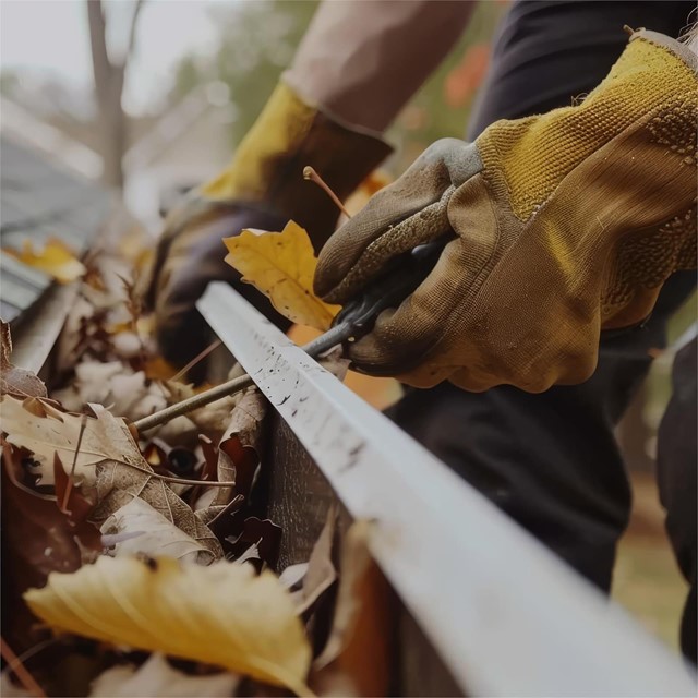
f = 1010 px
**Question:** The yellow work glove at 534,233 or the point at 326,591, which one's closer?
**Answer:** point at 326,591

**Question:** The metal hand tool at 338,332 or the point at 344,164, which one's closer?
**Answer:** metal hand tool at 338,332

**Question:** The point at 267,175 or the point at 395,271, which one's closer?
**Answer:** point at 395,271

